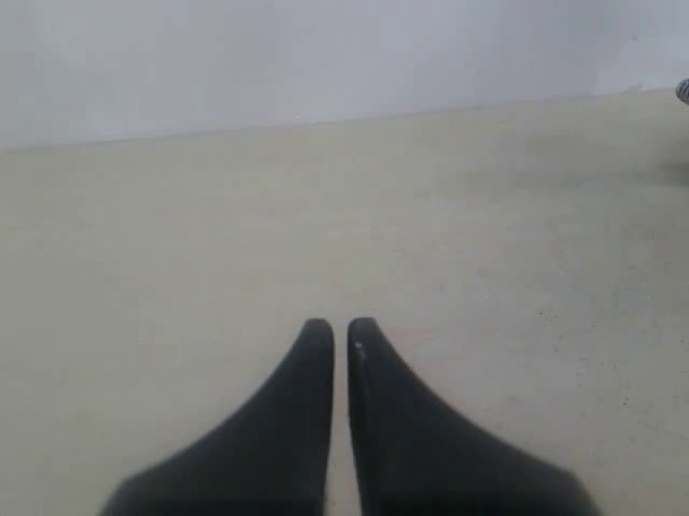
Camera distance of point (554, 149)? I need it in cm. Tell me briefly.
51 centimetres.

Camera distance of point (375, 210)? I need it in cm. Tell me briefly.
45 centimetres.

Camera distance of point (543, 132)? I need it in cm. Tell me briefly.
55 centimetres.

